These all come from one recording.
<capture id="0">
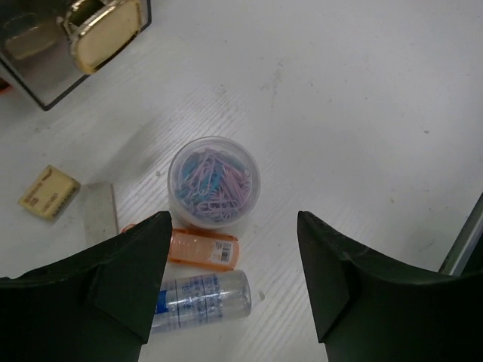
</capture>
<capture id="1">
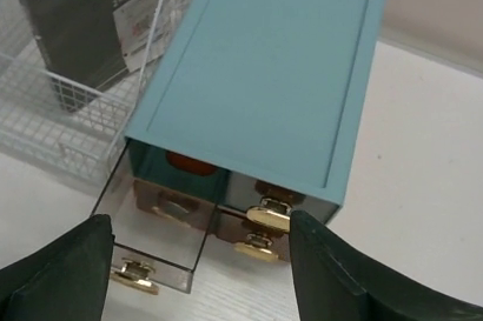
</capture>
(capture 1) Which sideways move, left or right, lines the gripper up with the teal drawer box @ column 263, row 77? right
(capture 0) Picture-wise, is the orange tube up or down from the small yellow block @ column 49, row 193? down
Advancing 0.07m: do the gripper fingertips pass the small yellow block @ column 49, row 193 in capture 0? Yes.
